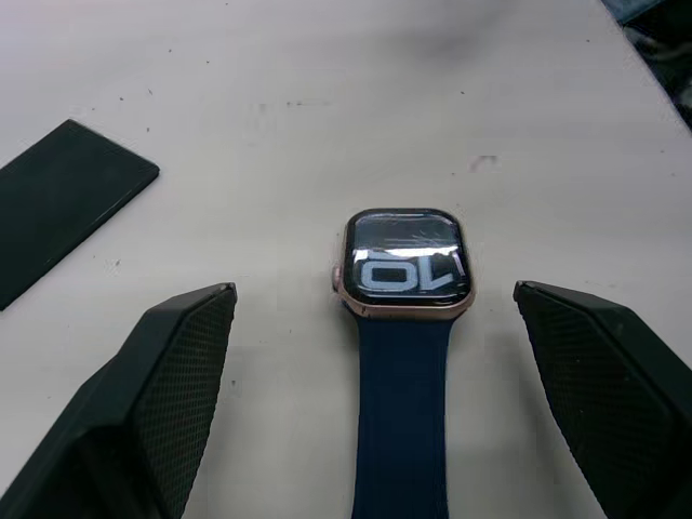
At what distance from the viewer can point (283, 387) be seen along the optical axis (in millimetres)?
107

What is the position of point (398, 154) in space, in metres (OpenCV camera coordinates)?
(0.020, -0.038, 0.149)

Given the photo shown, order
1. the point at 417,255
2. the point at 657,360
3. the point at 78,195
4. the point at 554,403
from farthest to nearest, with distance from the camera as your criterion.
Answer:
the point at 78,195
the point at 417,255
the point at 554,403
the point at 657,360

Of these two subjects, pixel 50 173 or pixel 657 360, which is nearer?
pixel 657 360

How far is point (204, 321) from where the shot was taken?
8.1 cm

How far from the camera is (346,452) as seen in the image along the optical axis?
0.320 feet

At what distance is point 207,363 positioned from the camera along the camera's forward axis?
81mm

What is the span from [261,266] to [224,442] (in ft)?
0.16

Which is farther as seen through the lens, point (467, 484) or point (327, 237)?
point (327, 237)

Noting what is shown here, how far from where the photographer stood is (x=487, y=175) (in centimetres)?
14.1

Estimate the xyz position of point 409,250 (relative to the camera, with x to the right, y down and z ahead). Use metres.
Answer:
(0.018, -0.003, 0.111)

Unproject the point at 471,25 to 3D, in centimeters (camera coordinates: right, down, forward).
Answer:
(6.0, -10.7, 18.9)

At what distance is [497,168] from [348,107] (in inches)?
2.44

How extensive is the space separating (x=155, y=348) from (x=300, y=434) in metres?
0.05

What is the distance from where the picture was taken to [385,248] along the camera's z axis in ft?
0.37

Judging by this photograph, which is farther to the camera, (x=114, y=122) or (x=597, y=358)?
(x=114, y=122)

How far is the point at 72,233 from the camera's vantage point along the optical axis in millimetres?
138

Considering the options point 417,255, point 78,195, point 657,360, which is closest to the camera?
point 657,360

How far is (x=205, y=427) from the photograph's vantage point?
8.0 cm

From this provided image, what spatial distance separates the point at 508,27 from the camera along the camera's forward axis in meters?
0.19

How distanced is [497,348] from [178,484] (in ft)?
0.26

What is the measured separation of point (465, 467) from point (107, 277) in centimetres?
11.5

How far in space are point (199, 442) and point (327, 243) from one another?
6.9 cm
